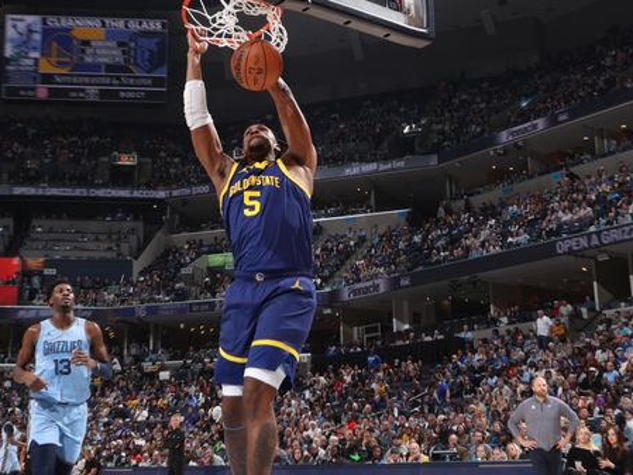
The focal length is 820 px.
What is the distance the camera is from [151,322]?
36.6 meters

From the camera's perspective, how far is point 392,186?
1518 inches

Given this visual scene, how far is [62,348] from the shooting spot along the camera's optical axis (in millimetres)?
6109

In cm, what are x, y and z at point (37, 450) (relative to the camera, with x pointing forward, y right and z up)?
(580, -204, -156)

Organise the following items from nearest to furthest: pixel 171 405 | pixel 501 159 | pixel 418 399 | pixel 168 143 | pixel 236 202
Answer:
1. pixel 236 202
2. pixel 418 399
3. pixel 171 405
4. pixel 501 159
5. pixel 168 143

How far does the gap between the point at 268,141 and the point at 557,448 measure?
7450mm

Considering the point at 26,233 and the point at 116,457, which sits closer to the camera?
the point at 116,457

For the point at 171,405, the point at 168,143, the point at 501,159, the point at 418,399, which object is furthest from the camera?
the point at 168,143

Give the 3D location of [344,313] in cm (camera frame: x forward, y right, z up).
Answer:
(3665, 122, -339)

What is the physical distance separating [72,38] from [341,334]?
1779cm

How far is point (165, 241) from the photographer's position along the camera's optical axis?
4068 centimetres

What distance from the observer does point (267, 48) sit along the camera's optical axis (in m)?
4.70

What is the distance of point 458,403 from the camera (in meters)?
21.3

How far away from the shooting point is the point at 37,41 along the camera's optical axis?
34875 millimetres

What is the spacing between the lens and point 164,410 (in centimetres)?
2795

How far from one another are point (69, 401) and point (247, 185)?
2.57 m

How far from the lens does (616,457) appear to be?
39.0 feet

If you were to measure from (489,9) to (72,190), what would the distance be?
69.7 ft

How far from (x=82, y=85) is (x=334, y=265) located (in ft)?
44.8

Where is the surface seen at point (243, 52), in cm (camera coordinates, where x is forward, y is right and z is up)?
(476, -43, 108)

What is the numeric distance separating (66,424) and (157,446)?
17.8 m

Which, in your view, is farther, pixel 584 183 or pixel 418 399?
pixel 584 183

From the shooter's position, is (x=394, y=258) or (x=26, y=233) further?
(x=26, y=233)
